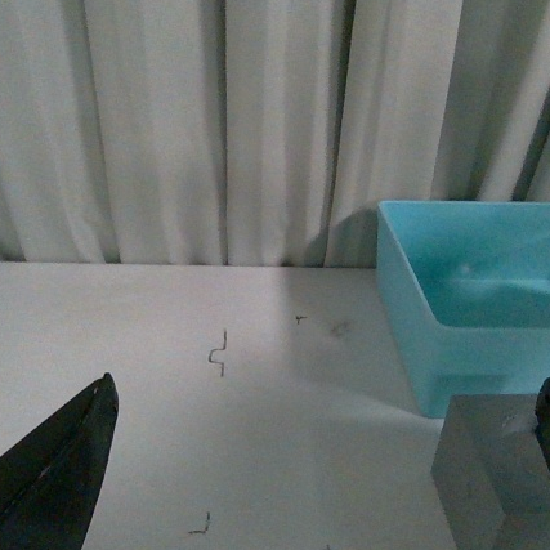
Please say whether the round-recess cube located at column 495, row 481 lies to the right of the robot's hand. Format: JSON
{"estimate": true}
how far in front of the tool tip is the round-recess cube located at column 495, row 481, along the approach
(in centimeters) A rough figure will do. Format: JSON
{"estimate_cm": 11}
